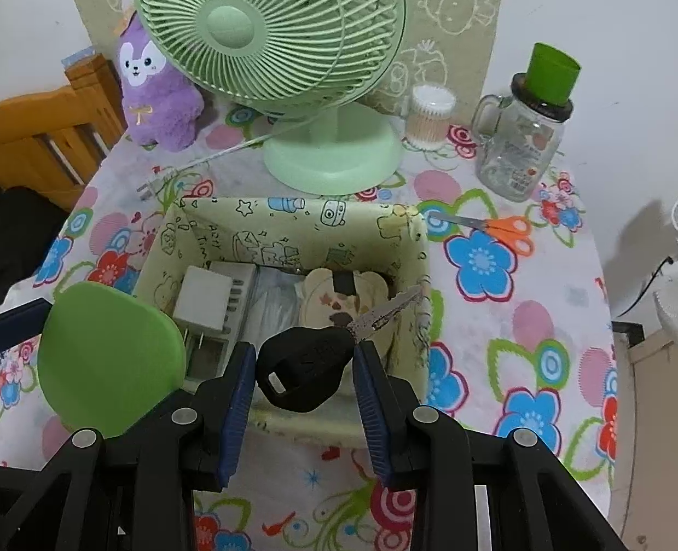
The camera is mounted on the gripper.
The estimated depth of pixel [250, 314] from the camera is 0.288 m.
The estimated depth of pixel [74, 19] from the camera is 0.282 m.
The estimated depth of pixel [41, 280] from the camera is 0.309 m.
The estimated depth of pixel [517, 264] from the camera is 0.325 m.
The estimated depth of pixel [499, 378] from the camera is 0.268 m.
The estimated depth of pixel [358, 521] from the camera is 0.214 m.
